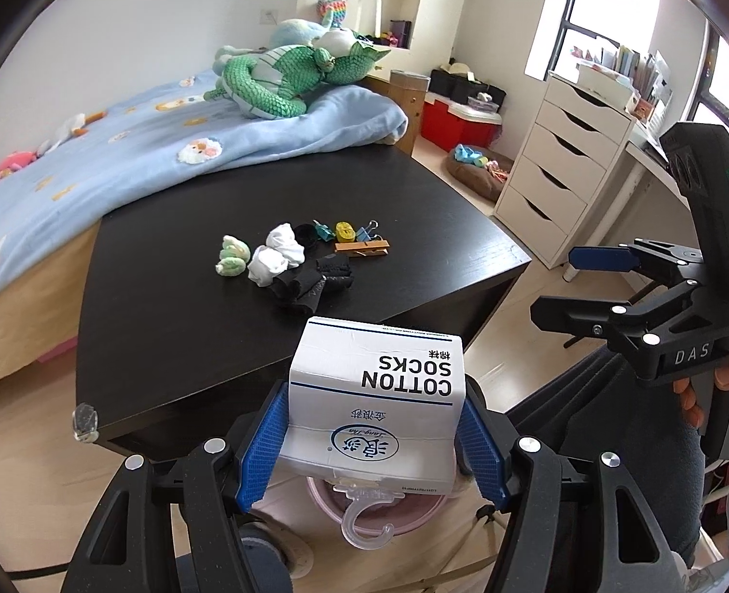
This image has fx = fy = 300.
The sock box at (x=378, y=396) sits 10.0 cm from the camera.
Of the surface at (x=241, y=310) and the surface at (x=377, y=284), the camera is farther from the surface at (x=377, y=284).
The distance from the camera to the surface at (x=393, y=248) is 35.2 cm.
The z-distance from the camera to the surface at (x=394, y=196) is 43.1 cm.
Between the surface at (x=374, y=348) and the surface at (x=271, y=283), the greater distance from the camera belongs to the surface at (x=271, y=283).
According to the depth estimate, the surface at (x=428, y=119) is 156.0 cm from the camera.
